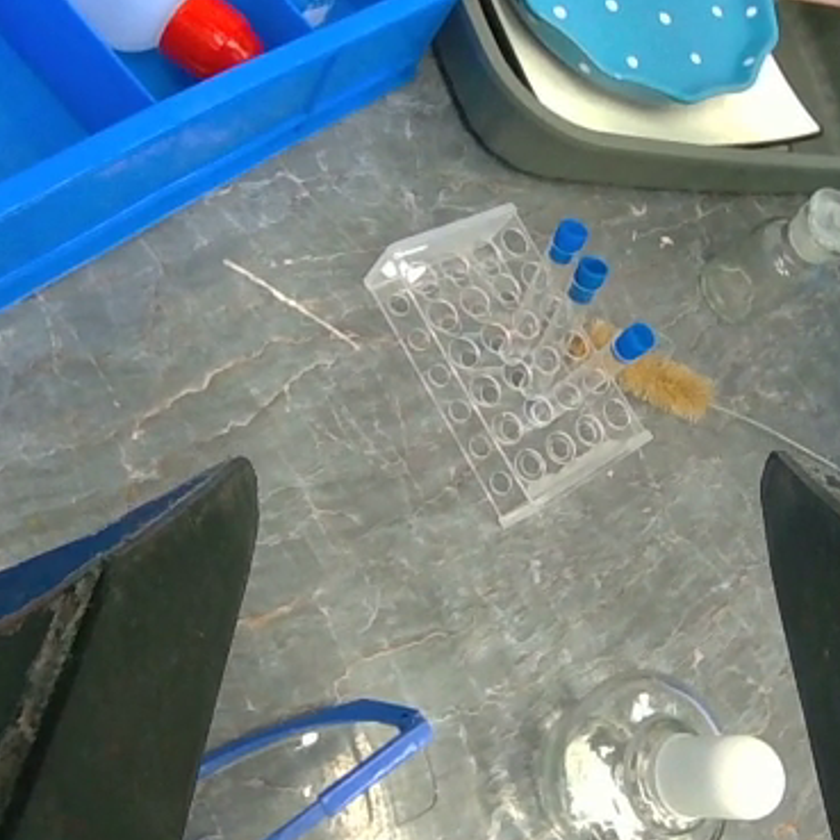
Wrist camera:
end effector to the small brush at (654,381) axial: 202 mm.
sideways offset of the small brush at (654,381) from fingertips: 71 mm to the right.
fingertip-to-bottle at (827,233) distance: 354 mm.
